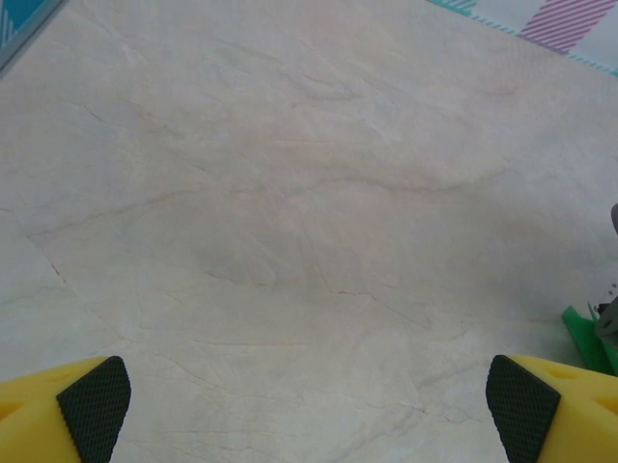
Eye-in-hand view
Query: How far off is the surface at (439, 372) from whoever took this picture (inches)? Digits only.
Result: 12.5
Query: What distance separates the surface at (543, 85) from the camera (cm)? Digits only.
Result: 53.0
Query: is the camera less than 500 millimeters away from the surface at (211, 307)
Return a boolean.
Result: true
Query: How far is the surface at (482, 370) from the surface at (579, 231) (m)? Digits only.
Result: 0.223
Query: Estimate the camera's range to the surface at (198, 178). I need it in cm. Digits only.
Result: 34.2
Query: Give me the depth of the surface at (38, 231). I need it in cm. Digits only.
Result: 29.1
